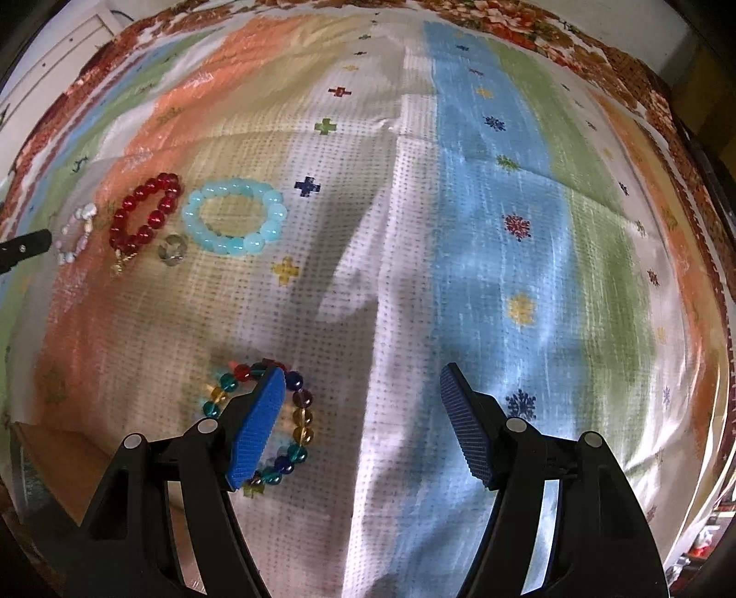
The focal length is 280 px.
### How much distance lies between the point at (192, 202) and the point at (364, 227), point to point? [inches] Tell me briefly.
As the crow flies, the point at (192, 202) to the point at (364, 227) is 4.8 inches.

### what depth is the point at (192, 202) at
[inches] Tell me briefly.
The camera sees the point at (192, 202) at a depth of 6.3 inches.

### Judging from the image, how far is the point at (406, 498) from the point at (314, 339)? [inches] Tell me briefly.
The straight-line distance between the point at (406, 498) and the point at (314, 339) is 3.7 inches.

### Is the point at (364, 227) located more distant from the camera compared to the point at (590, 201)? Write 1 for yes and 0 for no.
0

